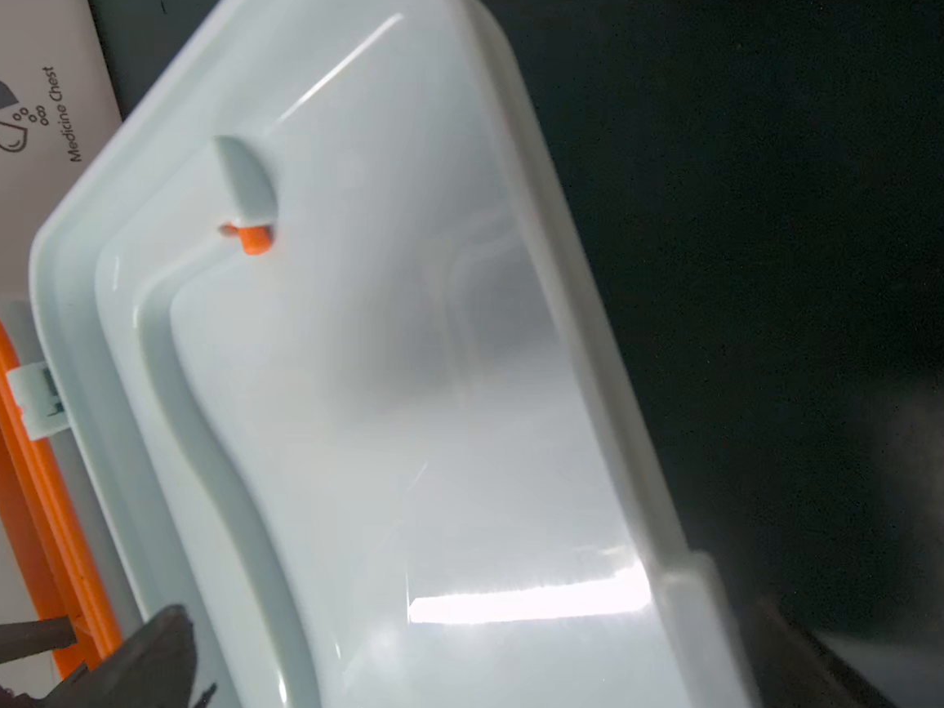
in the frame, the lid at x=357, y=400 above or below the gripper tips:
above
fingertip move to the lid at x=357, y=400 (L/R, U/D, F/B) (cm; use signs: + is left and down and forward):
(2, -2, 5)
